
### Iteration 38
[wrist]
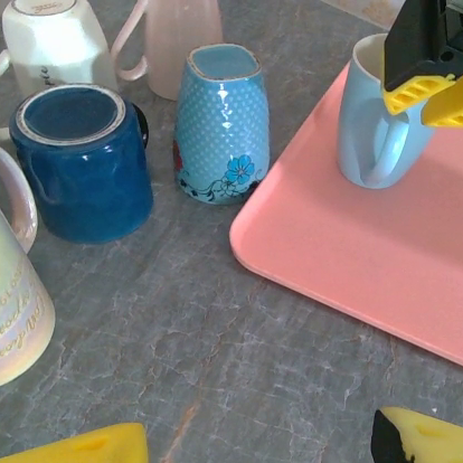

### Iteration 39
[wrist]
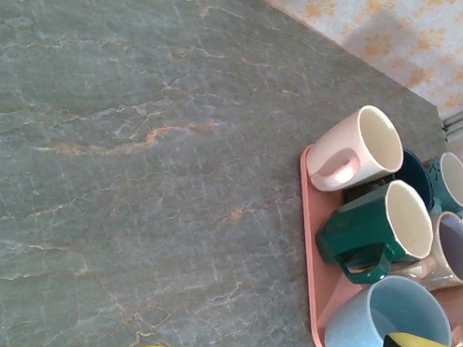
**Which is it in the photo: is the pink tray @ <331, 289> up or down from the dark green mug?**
Down.

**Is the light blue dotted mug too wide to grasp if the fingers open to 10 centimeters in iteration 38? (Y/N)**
N.

